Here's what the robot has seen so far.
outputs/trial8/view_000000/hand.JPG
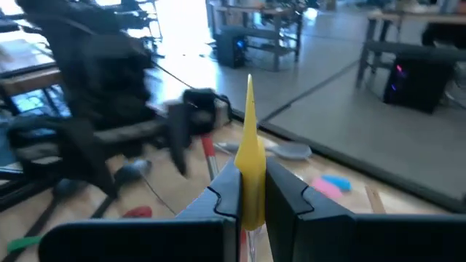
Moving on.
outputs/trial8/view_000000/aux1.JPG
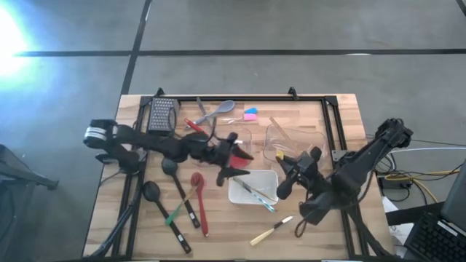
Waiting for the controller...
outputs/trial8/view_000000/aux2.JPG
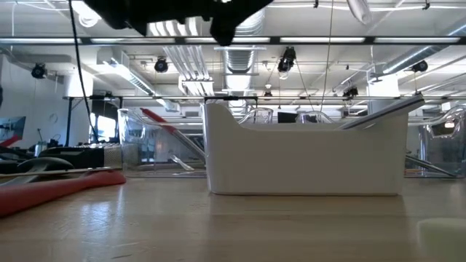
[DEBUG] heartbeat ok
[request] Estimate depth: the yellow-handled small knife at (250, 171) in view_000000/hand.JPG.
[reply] 9 cm.
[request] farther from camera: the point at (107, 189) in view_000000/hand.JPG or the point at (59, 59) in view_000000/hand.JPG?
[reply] I think the point at (59, 59) in view_000000/hand.JPG.
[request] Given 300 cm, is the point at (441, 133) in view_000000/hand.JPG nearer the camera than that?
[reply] Yes.
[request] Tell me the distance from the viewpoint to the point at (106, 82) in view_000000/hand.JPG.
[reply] Roughly 22 cm from the viewpoint.
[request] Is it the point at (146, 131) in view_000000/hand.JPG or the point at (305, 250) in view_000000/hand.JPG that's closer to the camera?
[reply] The nearer one is the point at (305, 250) in view_000000/hand.JPG.
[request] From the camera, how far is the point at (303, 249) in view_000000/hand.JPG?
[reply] It's roughly 6 cm from the lens.
